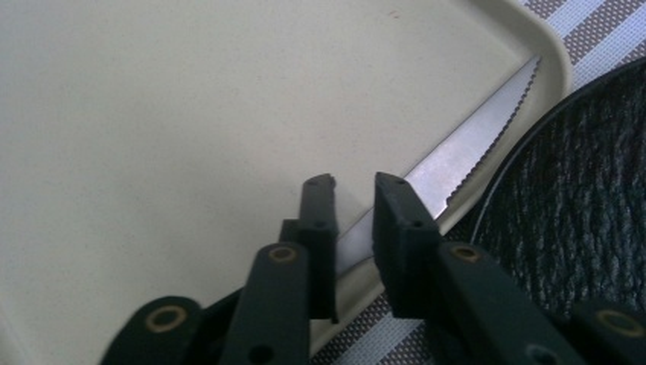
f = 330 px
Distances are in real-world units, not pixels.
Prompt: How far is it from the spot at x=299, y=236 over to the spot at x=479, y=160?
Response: approx. 3.7 in

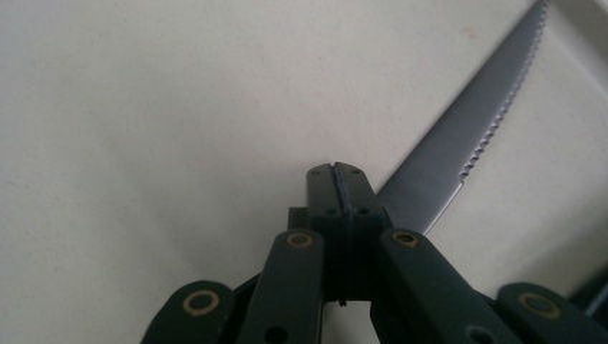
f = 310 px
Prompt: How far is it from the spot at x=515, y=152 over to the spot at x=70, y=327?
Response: approx. 7.0 in

